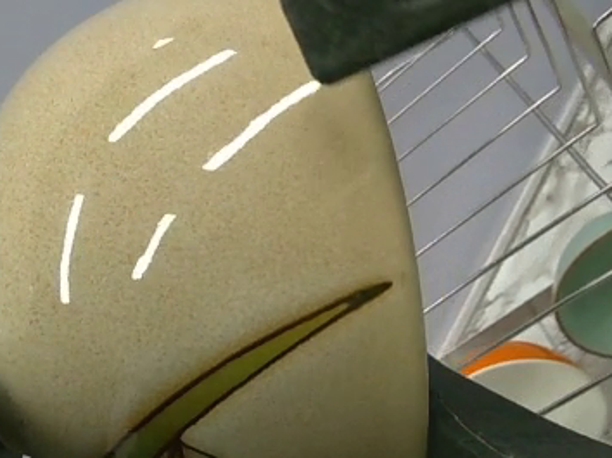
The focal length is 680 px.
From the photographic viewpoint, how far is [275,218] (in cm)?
8.4

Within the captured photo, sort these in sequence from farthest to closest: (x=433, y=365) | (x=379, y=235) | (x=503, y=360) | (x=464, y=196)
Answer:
(x=464, y=196)
(x=503, y=360)
(x=433, y=365)
(x=379, y=235)

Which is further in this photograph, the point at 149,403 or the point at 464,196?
the point at 464,196

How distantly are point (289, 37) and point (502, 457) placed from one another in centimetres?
5.7

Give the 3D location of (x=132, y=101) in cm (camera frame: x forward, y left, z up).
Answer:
(9.0, 2.4, 1.7)

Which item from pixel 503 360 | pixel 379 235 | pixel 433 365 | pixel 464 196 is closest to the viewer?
pixel 379 235

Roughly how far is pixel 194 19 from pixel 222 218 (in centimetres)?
3.0

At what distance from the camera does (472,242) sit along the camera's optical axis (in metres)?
0.715

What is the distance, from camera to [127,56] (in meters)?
0.094

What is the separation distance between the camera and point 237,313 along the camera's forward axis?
0.083 meters

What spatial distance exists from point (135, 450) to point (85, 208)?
0.033 metres

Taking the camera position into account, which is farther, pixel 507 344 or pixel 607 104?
pixel 607 104

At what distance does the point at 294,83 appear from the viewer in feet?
0.286

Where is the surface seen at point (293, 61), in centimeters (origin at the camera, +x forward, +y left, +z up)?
(8.9, 0.2, 2.2)

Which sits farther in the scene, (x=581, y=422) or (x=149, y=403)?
(x=581, y=422)

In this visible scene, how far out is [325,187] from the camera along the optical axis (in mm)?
85

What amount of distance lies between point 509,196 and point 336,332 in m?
0.680

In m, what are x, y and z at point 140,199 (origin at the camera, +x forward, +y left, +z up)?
(0.086, 0.021, 0.004)

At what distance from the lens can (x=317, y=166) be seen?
0.085m

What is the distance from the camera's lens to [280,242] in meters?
0.084

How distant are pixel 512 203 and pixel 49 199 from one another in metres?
0.683

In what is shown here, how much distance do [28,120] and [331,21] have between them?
5.0cm

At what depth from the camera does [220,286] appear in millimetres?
84
